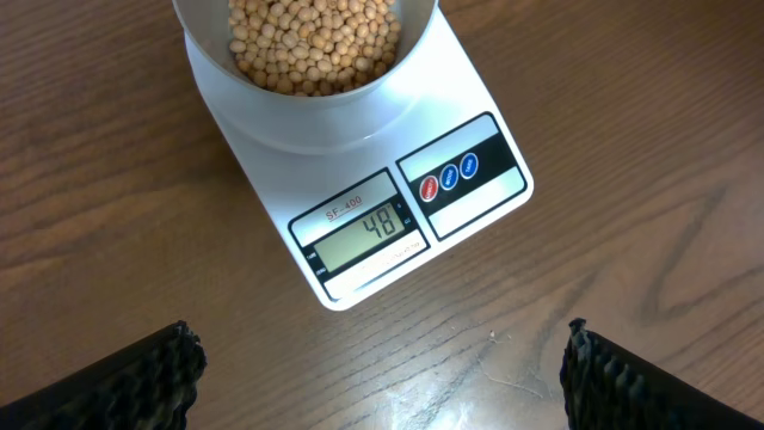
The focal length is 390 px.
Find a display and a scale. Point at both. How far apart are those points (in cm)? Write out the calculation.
Display: at (377, 226), depth ≈ 23.0 cm
Scale: at (396, 179), depth ≈ 23.2 cm
Difference in the image plane ≈ 3.0 cm
Depth difference = 23.2 - 23.0 = 0.2 cm
Total distance = √(difference in the image plane² + depth difference²) = √(3.0² + 0.2²) = 3.0 cm
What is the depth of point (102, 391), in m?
0.066
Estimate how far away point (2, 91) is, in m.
0.235
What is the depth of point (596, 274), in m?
0.259
